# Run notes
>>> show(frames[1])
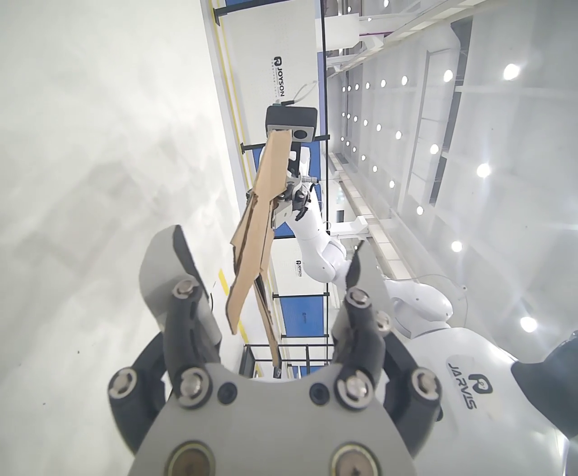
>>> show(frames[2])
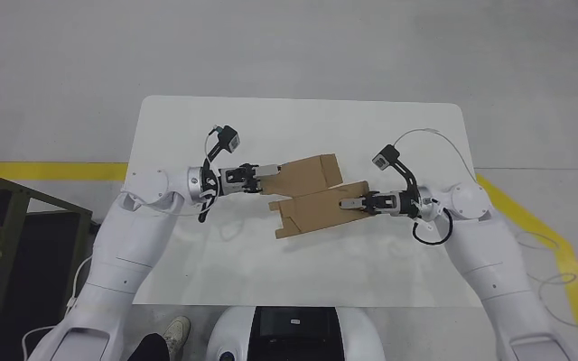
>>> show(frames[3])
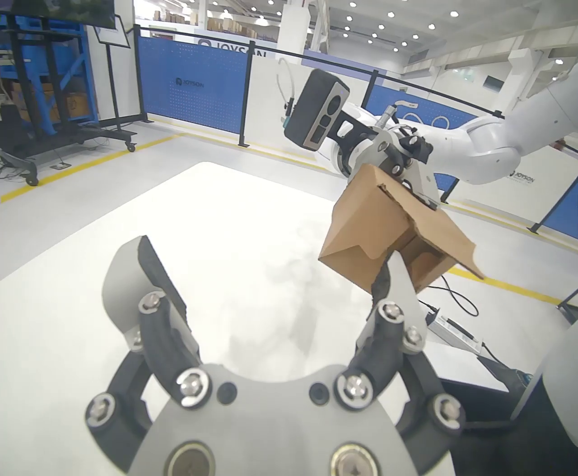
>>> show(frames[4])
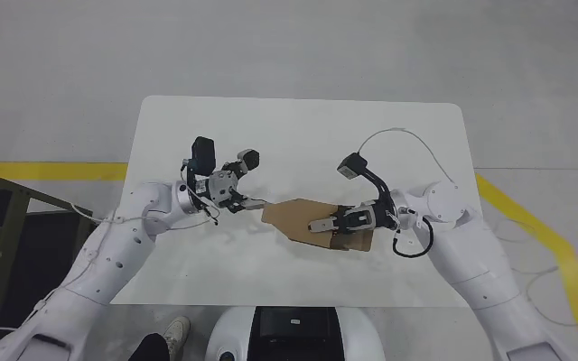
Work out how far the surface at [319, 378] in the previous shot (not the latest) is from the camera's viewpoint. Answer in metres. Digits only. 0.06
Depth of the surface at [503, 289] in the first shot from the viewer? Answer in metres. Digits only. 3.48
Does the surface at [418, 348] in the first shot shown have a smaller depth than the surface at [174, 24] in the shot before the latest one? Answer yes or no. yes
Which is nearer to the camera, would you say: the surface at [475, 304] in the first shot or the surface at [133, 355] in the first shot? surface at [133, 355] in the first shot
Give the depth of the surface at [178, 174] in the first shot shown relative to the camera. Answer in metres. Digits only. 0.37
